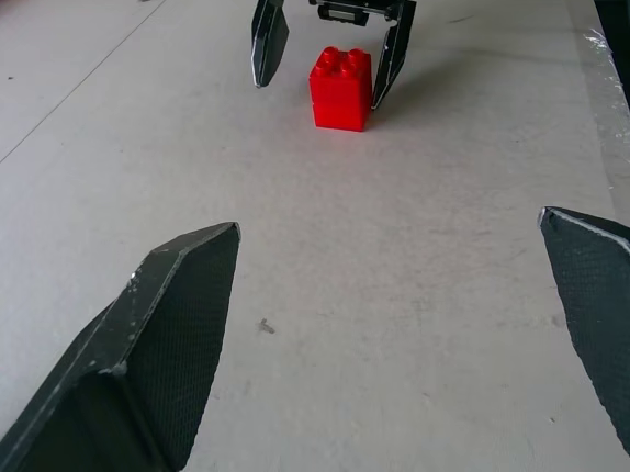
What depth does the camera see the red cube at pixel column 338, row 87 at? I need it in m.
Around 0.246 m
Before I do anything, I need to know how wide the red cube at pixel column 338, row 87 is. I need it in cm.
Around 3.7 cm
